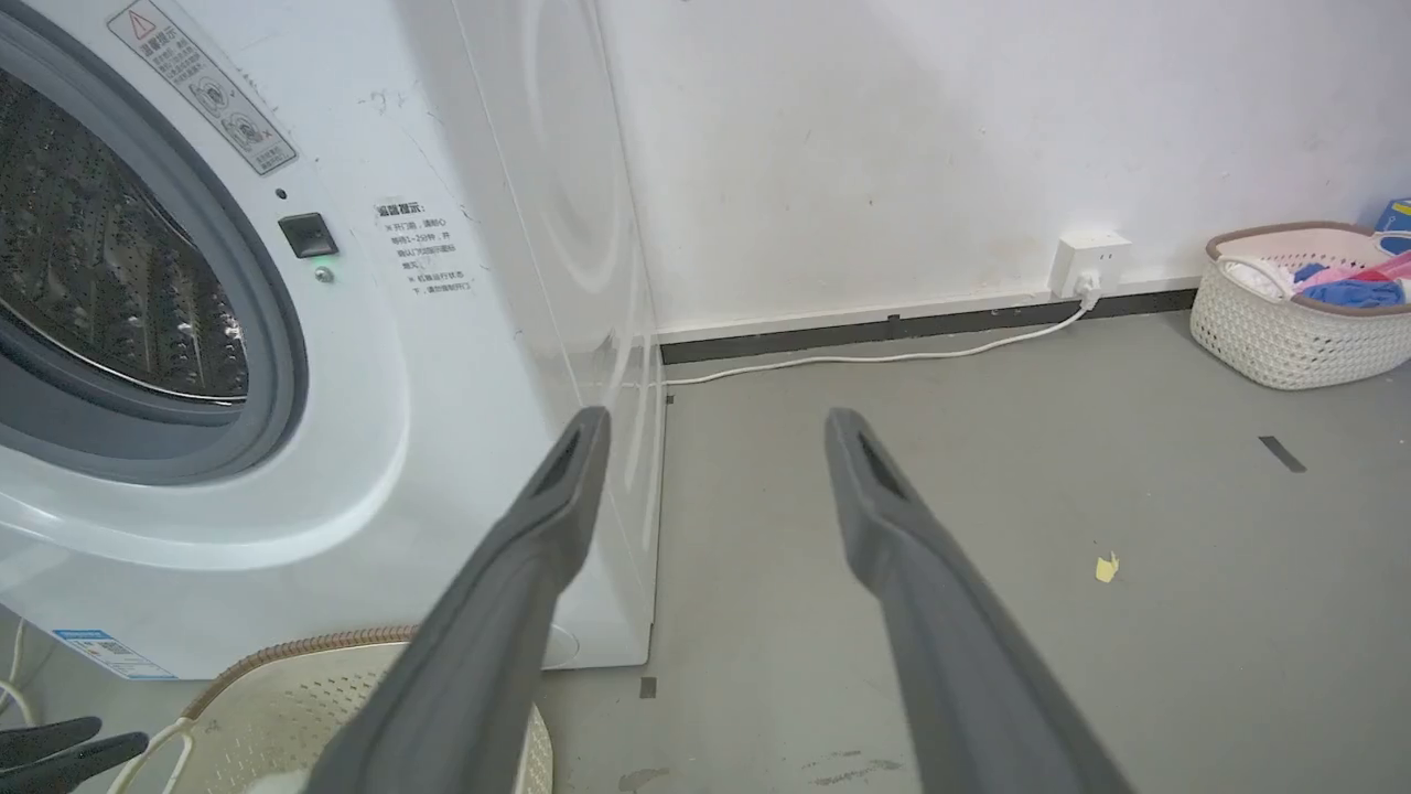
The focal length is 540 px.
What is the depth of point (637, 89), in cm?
69.0
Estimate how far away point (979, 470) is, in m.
0.697
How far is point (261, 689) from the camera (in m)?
0.453
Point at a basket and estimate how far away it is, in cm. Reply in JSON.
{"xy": [1301, 343], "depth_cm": 68.0}
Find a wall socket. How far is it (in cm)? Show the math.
Location: (1095, 251)
Endpoints: (1053, 265), (1130, 265)
Apparent size = 1130 - 1053 = 77 px
Physical size ≈ 11.7 cm
Depth = focal length · physical size / apparent size = 540 · 11.7 / 77 = 82.1 cm
